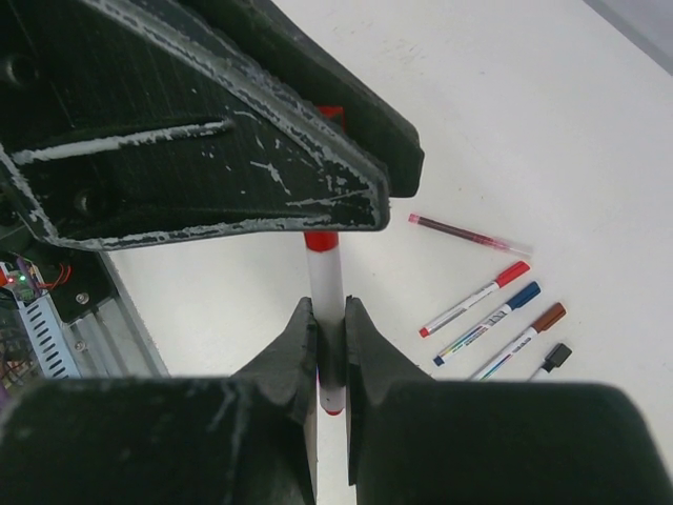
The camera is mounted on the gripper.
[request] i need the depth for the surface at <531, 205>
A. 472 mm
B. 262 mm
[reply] A. 472 mm
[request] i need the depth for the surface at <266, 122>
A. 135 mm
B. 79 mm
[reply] B. 79 mm
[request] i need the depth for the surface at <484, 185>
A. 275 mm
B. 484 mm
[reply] B. 484 mm
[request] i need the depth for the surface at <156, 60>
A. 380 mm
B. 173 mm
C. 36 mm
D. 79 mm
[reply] D. 79 mm
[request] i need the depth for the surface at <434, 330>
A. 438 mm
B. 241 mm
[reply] A. 438 mm
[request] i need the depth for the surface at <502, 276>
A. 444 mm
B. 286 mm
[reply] A. 444 mm
